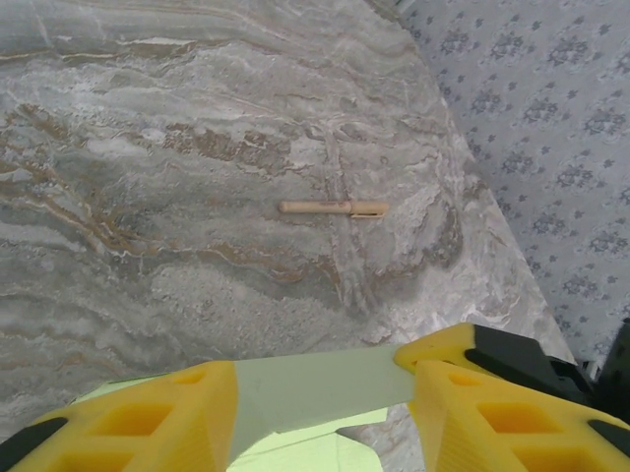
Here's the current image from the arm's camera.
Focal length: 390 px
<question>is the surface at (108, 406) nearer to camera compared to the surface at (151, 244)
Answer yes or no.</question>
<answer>Yes</answer>
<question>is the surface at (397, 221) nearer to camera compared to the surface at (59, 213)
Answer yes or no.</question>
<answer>No</answer>
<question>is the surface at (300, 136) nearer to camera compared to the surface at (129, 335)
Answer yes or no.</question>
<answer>No</answer>
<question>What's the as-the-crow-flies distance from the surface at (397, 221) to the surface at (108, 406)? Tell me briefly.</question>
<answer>Approximately 39.8 cm.</answer>
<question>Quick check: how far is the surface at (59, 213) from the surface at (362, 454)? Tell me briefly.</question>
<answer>Looks like 28.4 cm.</answer>
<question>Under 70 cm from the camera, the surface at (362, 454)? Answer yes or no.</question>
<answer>Yes</answer>
